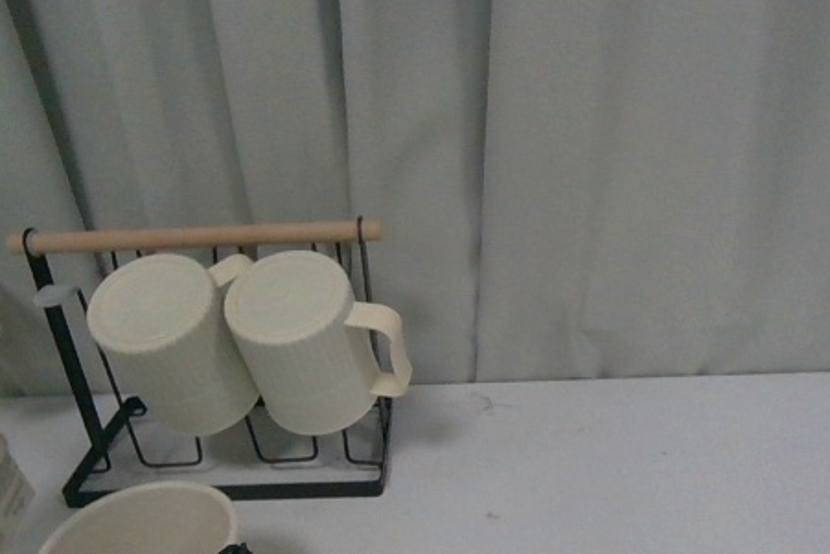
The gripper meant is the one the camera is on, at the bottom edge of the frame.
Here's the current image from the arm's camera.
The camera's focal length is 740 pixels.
- I need to know whether the cup at (299, 324) is less than 30 in from the hand's fingertips. Return a boolean.
= true
